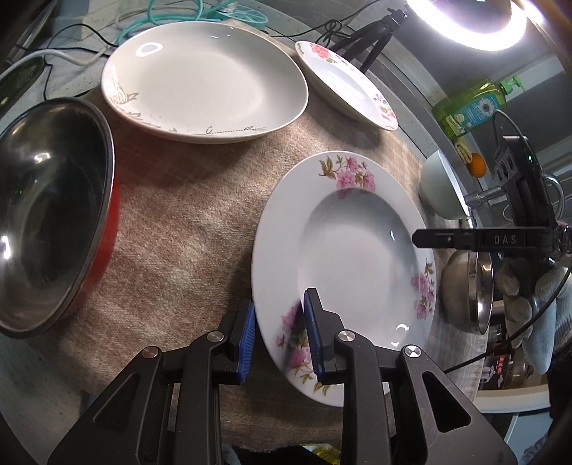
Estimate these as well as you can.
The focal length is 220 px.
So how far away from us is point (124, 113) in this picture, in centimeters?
9.2 centimeters from the camera.

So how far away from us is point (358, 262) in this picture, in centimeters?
16.8 centimeters from the camera.

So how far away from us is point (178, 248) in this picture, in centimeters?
12.0 centimeters from the camera.

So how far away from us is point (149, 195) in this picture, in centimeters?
11.8 centimeters from the camera.

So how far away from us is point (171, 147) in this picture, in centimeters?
13.0 centimeters from the camera.

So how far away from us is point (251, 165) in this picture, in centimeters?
15.8 centimeters from the camera.

